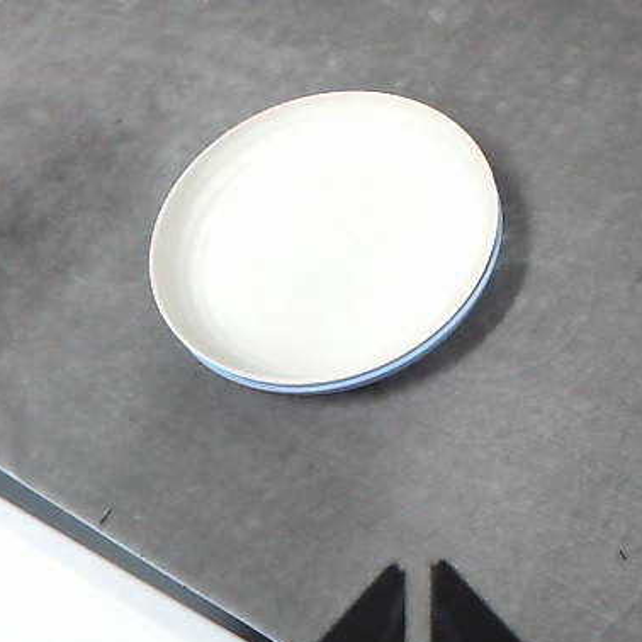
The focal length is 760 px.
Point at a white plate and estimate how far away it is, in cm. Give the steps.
Position in the image: (326, 238)
Endpoints: (175, 333), (480, 150)
Span in the image = sqrt((480 - 175)^2 + (333 - 150)^2) = 356 px
Actual span ≈ 20.1 cm
Depth = focal length * actual span / span in the image = 760 * 20.1 / 356 = 42.9 cm
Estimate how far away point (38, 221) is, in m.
0.540
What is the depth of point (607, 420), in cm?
37.4
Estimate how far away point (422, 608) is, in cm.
35.1
